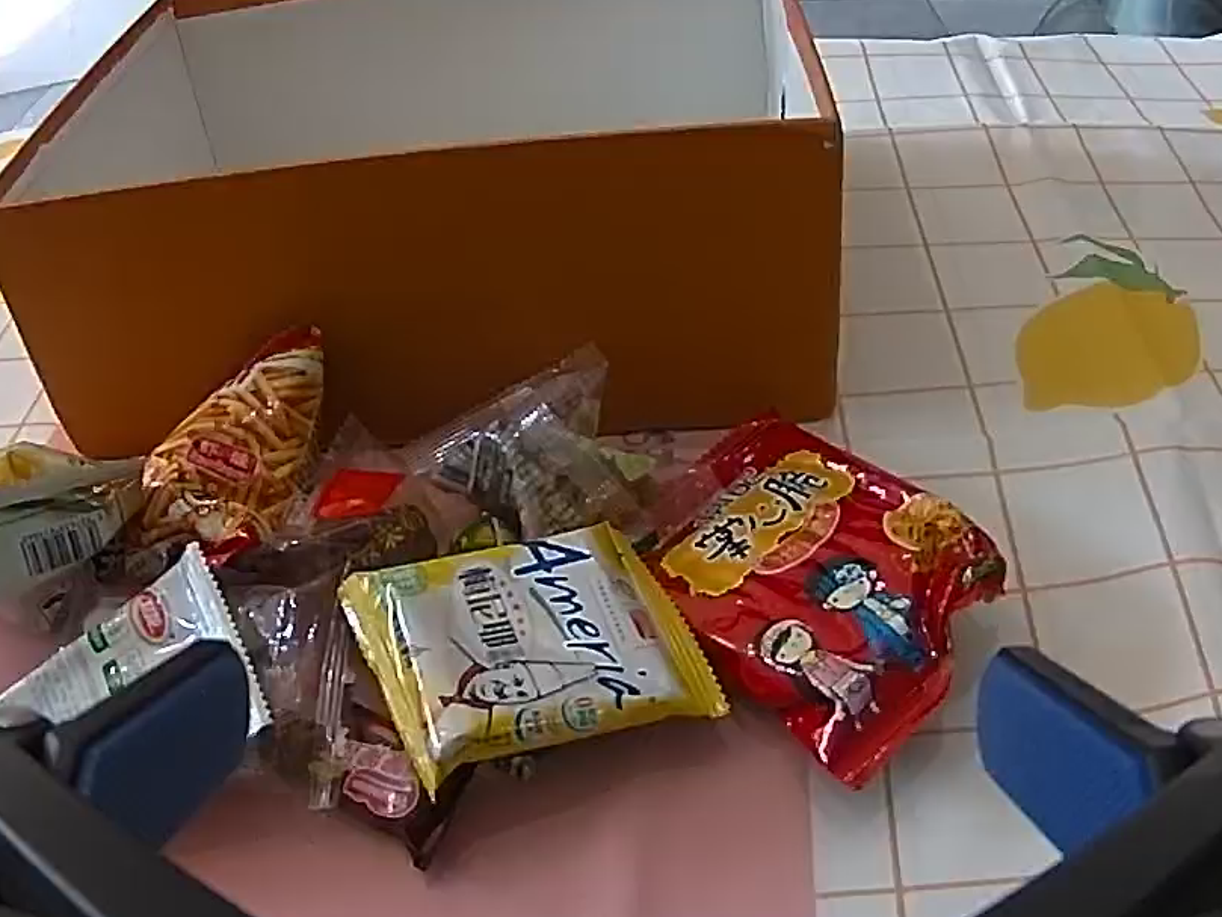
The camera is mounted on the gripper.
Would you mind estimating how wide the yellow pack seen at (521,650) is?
8.2 centimeters
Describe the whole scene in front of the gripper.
Several packaged snacks in colorful and clear wrappers lie in a pile in front of an open orange box with a white interior. They rest partly on a pink surface, over a white tablecloth with a grid pattern and printed lemons. Two dark jaws with blue pads reach in from the bottom corners.
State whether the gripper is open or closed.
The gripper is open, with its two blue-padded jaws spread apart.
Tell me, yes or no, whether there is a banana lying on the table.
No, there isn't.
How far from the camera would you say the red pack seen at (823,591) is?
30.5 centimeters
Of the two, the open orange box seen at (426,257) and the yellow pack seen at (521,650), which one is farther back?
The open orange box
